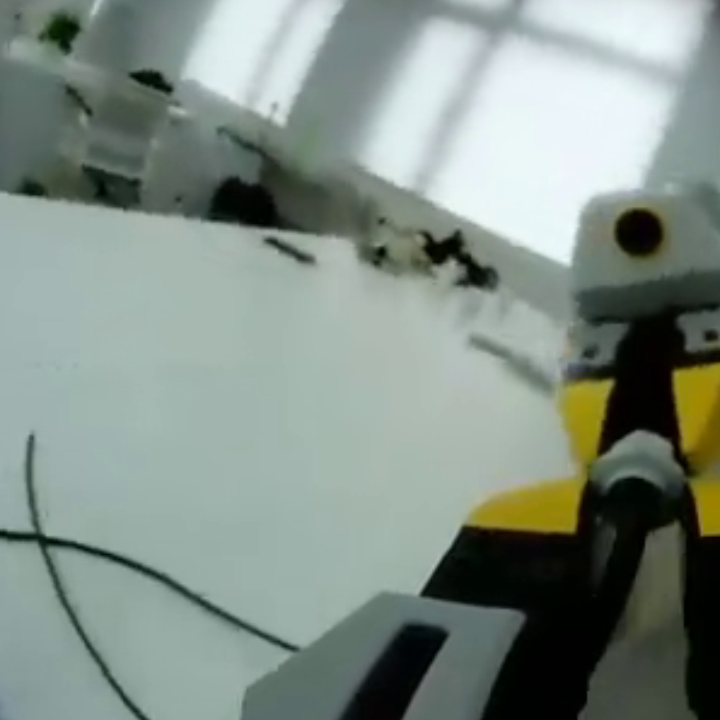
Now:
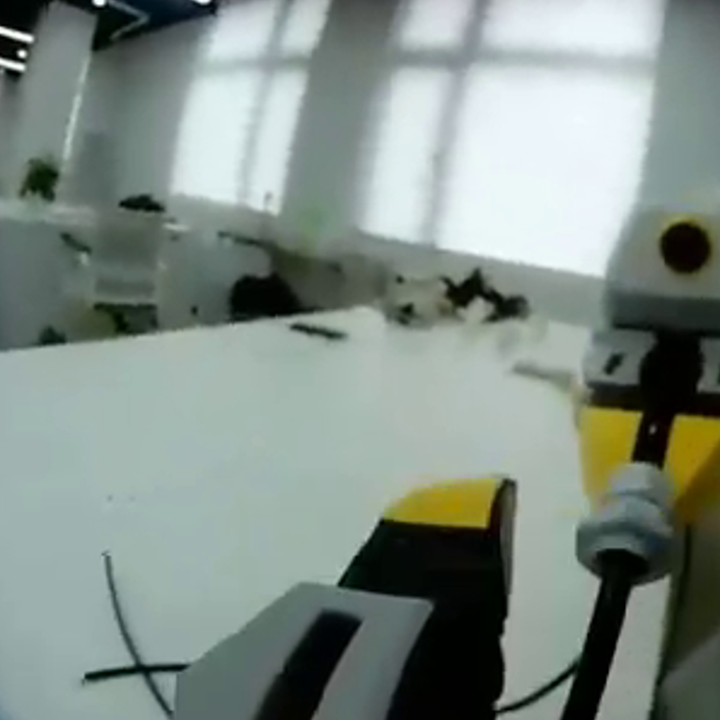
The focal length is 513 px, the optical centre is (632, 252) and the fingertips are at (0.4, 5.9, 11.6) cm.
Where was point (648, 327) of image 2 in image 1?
[620, 319]
